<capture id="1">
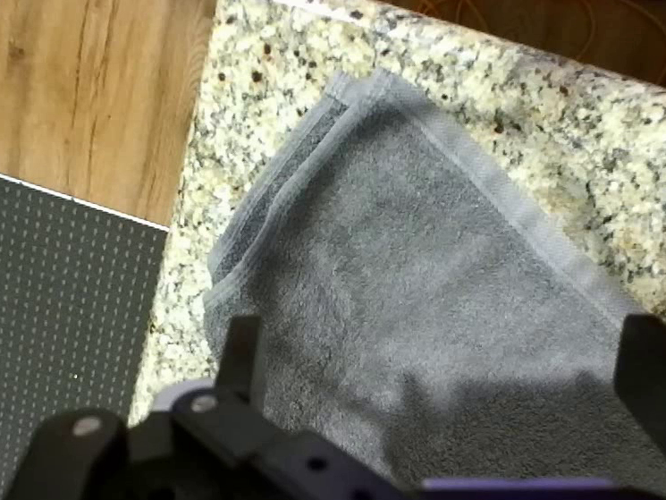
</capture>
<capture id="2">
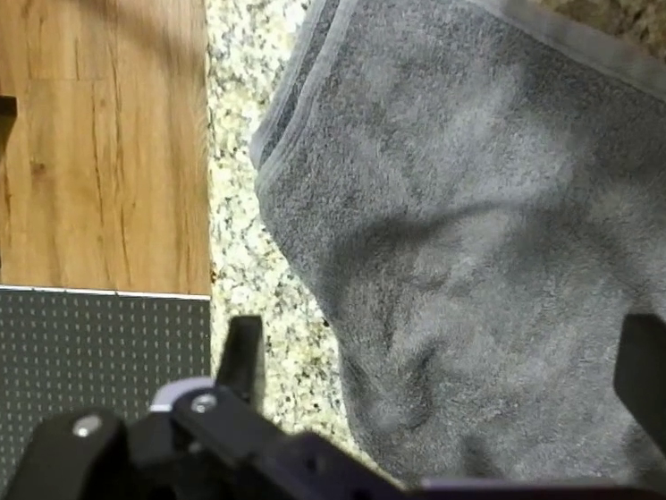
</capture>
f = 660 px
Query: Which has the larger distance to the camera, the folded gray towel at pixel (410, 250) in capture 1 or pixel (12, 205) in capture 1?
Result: The farther one is pixel (12, 205) in capture 1.
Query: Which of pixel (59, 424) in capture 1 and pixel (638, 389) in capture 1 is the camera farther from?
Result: The more distant is pixel (638, 389) in capture 1.
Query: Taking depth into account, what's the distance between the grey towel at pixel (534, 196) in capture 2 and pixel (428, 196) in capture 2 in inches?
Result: About 2.5 in.
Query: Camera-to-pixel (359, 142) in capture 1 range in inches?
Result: Roughly 15.4 in.
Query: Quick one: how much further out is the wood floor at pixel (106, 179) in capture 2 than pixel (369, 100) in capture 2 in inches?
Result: 37.9 in, approximately.
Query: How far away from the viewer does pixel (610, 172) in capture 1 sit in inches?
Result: It's 15.4 in away.
